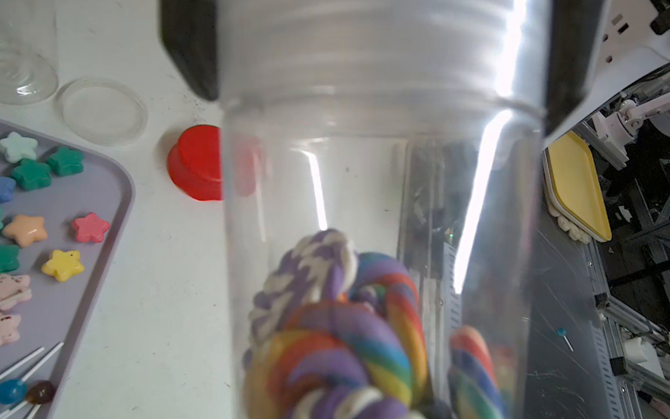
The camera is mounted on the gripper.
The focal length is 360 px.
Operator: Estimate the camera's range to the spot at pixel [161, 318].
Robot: about 12.5 in
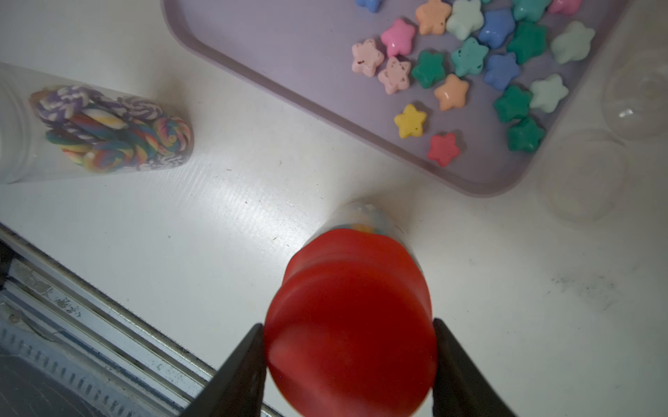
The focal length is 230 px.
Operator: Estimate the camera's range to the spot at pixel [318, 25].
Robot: about 7.1 in
